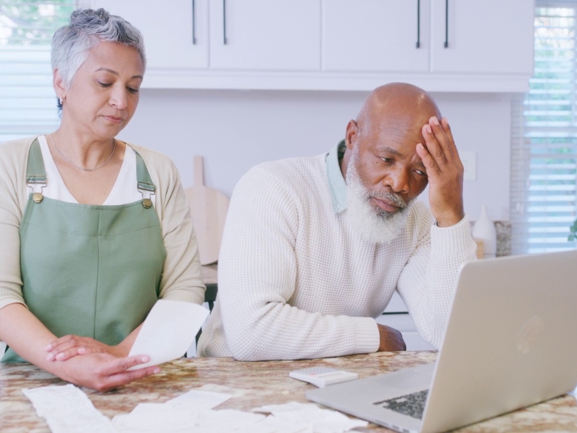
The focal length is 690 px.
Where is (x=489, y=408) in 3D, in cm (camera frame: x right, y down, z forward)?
(29, 27, 97)

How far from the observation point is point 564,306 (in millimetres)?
1013

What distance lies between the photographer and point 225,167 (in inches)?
117

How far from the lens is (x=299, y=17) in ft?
8.61

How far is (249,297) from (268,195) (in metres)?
0.26

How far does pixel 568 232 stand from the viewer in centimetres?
317

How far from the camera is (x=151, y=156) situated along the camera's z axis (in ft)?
5.25

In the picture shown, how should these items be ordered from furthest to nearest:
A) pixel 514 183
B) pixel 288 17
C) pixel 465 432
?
1. pixel 514 183
2. pixel 288 17
3. pixel 465 432

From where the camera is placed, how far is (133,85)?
5.02 feet

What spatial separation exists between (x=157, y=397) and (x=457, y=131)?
2.28m

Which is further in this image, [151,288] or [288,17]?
[288,17]

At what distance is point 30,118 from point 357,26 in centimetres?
139

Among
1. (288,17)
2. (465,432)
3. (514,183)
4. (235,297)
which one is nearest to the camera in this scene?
(465,432)

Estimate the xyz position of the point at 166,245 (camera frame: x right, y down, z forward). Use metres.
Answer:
(-0.27, 0.06, 1.56)

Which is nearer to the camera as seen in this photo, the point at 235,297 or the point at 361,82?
the point at 235,297

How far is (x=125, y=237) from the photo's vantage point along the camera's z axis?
149 centimetres

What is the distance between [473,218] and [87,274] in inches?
80.2

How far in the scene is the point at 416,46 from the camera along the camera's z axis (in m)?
2.67

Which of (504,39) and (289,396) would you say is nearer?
(289,396)

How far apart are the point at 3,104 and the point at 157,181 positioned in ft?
5.42

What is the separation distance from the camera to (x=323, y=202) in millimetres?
1624

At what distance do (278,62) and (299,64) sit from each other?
8cm

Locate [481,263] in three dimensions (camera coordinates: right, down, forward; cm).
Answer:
(24, 6, 85)
